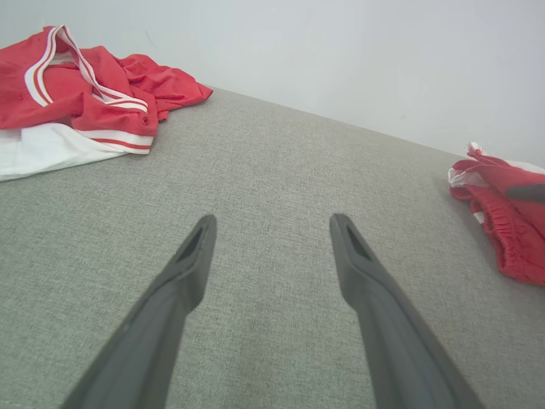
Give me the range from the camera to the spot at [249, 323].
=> The estimated depth of the spot at [249, 323] from the camera is 18 cm.
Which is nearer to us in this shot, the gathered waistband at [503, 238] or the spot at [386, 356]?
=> Between the gathered waistband at [503, 238] and the spot at [386, 356], the one that comes first in depth is the spot at [386, 356].
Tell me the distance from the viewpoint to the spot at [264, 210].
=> In camera coordinates, the spot at [264, 210] has a depth of 25 cm.
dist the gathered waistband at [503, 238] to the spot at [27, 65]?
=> A straight line from the gathered waistband at [503, 238] to the spot at [27, 65] would be 51 cm long.
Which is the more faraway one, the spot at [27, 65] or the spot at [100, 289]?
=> Depth comparison of the spot at [27, 65] and the spot at [100, 289]: the farther is the spot at [27, 65].
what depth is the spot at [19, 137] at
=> Along the camera's viewing axis, the spot at [19, 137] is 25 cm out.
